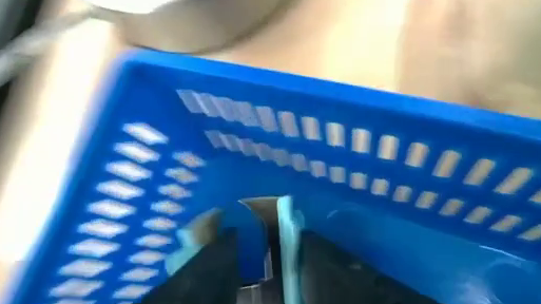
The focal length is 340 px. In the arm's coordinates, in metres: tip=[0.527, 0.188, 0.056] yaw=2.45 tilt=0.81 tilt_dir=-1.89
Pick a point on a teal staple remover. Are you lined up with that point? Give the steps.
Teal staple remover: pixel (286, 267)
Spot straight below the gripper: (271, 245)
Error right in the image: about 0.005 m
Error up in the image: about -0.008 m
Image right, in the arm's axes = (cos(yaw), sin(yaw)) = (cos(2.45), sin(2.45)) = (-0.770, 0.638)
Image up, in the arm's axes = (-sin(yaw), cos(yaw)) = (-0.638, -0.770)
Move = error right * image right + error up * image up = 0.005 * (-0.770, 0.638) + (-0.008) * (-0.638, -0.770) = (0.001, 0.009) m
New position = tip + move = (0.527, 0.188) + (0.001, 0.009) = (0.528, 0.197) m
Distance to move = sqrt(0.001^2 + 0.009^2) = 0.009 m
Lined up (within 0.02 m)? 0.009 < 0.02, so yes
